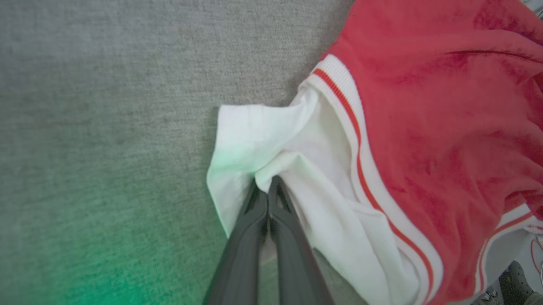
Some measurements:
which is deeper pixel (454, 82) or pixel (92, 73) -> Pixel (454, 82).
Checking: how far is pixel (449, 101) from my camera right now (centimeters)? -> Roughly 12.8 centimetres.
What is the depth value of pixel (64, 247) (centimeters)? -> Roughly 6.4 centimetres.
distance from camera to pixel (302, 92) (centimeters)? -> Roughly 9.3 centimetres.
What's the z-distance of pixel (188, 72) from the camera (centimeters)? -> Roughly 7.9 centimetres.
